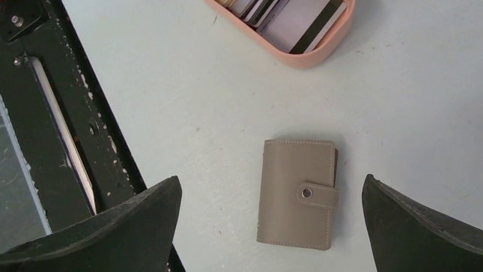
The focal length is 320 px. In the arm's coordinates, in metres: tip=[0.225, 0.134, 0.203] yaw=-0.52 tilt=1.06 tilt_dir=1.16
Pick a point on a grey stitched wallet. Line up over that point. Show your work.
Grey stitched wallet: at (298, 191)
Where the gripper would land: (304, 192)
Error right in the image ~ -0.006 m
Error up in the image ~ 0.001 m
Image right, in the arm's axes = (cos(yaw), sin(yaw)) = (cos(-0.52), sin(-0.52)) = (0.868, -0.497)
Image up, in the arm's axes = (-sin(yaw), cos(yaw)) = (0.497, 0.868)
Move = error right * image right + error up * image up = -0.006 * (0.868, -0.497) + 0.001 * (0.497, 0.868) = (-0.005, 0.004) m
Goal = tip + move = (0.225, 0.134) + (-0.005, 0.004) = (0.220, 0.138) m
Length of the move = sqrt((-0.005)**2 + 0.004**2) = 0.006 m
Lined up before moving (within 0.02 m)? 0.006 < 0.02, so yes
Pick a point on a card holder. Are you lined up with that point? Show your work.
Card holder: at (323, 50)
Where the gripper would land: (304, 192)
Error right in the image ~ 0.021 m
Error up in the image ~ 0.139 m
Image right, in the arm's axes = (cos(yaw), sin(yaw)) = (cos(-0.52), sin(-0.52)) = (0.868, -0.497)
Image up, in the arm's axes = (-sin(yaw), cos(yaw)) = (0.497, 0.868)
Move = error right * image right + error up * image up = 0.021 * (0.868, -0.497) + 0.139 * (0.497, 0.868) = (0.087, 0.110) m
Goal = tip + move = (0.225, 0.134) + (0.087, 0.110) = (0.312, 0.244) m
Length of the move = sqrt(0.087**2 + 0.110**2) = 0.140 m
Lined up (within 0.02 m)? 0.140 >= 0.02, so no
